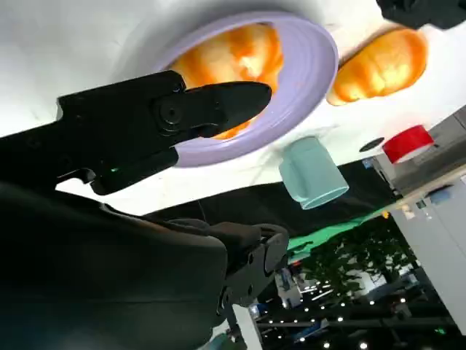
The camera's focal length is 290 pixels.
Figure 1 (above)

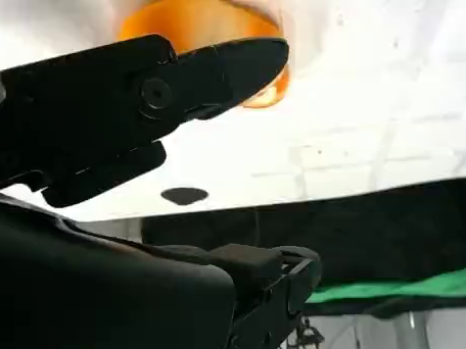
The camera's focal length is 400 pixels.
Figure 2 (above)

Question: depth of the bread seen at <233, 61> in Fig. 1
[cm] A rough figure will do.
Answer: 20

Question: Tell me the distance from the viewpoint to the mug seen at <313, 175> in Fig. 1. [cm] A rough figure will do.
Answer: 43

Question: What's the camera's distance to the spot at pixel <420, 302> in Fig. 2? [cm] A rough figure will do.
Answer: 86

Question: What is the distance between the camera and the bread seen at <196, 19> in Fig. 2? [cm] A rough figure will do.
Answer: 20

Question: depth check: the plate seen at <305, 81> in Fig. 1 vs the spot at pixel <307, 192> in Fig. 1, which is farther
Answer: spot at pixel <307, 192> in Fig. 1

